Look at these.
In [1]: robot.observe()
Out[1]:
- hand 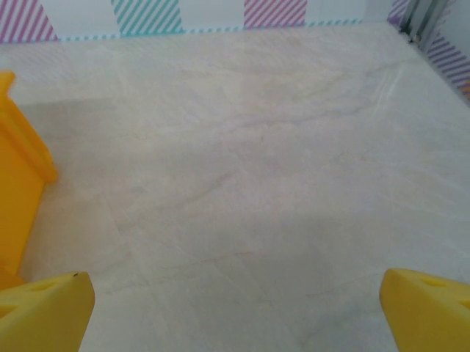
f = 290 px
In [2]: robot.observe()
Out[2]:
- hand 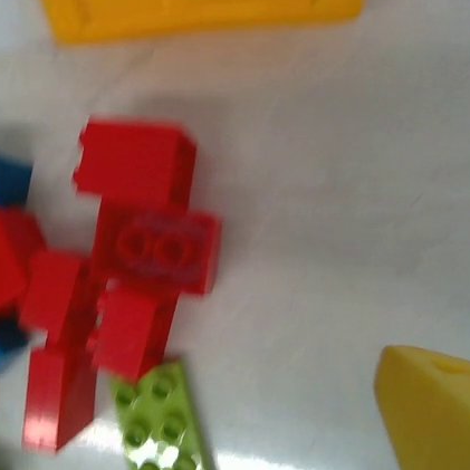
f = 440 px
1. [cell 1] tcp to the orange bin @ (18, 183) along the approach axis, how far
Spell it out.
Ten centimetres.
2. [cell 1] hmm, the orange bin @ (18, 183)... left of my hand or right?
Left.
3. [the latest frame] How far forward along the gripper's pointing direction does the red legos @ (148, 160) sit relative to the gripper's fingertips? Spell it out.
Nine centimetres.
